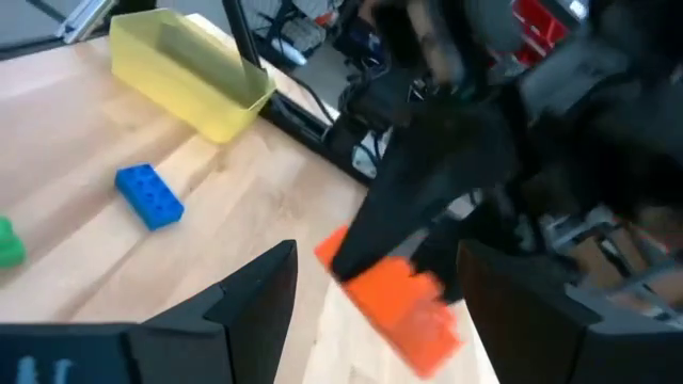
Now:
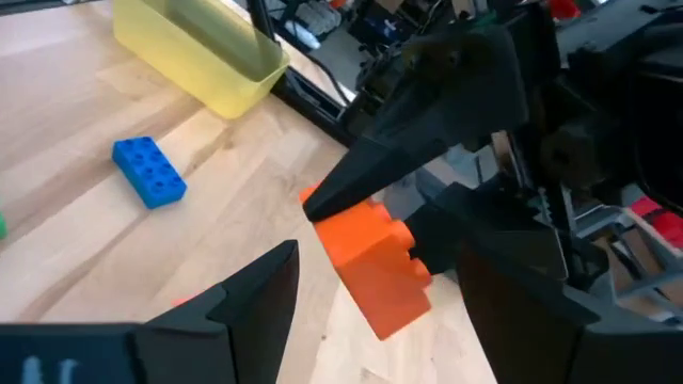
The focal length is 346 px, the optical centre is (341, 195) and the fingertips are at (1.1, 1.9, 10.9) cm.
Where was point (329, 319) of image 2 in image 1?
[319, 324]
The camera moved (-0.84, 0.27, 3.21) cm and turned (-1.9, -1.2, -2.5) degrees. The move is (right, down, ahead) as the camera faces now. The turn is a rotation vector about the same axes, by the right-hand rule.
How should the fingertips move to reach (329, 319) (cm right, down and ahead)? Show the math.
Same point in image 1: (319, 324)
Lens distortion: small
Corrected for the turn = (319, 324) rotated by (1.9, 1.2, 2.5) degrees = (321, 310)
Parallax in y = 310 − 319 = -9 px, too small to triangulate
Estimated depth ≈ 32.5 cm
Right of the camera = (x − centre x) × depth / focal length = (329 − 341) × 32.5 / 346 = -1.1 cm
Down from the camera = (y − centre y) × depth / focal length = (319 − 195) × 32.5 / 346 = 11.6 cm
Offset = (right, down, depth) − fingertips = (-1.1, 11.6, 32.5) − (1.1, 1.9, 10.9) = (-2.2, 9.7, 21.6) cm
Would the fingertips close on that exact spot? no
